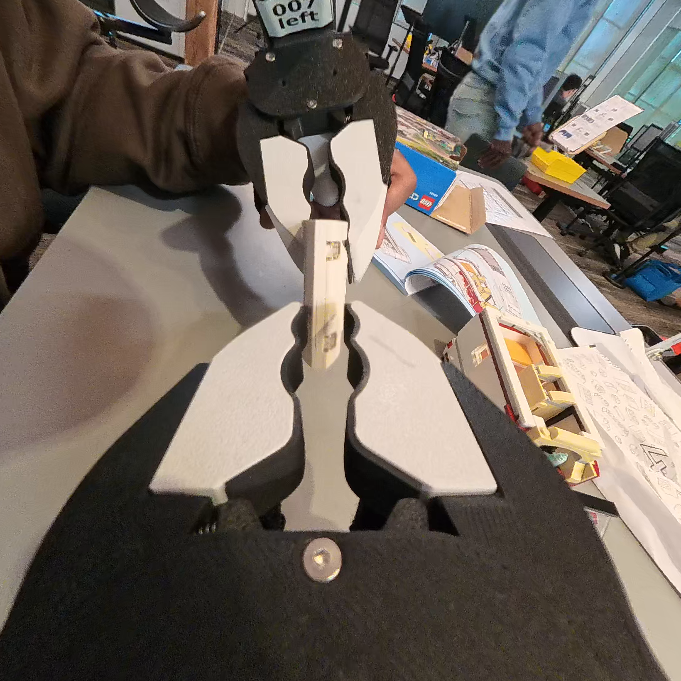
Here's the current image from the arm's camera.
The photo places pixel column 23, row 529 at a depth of 5.9 inches.
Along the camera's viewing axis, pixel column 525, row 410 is 8.7 inches out.
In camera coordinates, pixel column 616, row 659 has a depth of 1.8 inches.
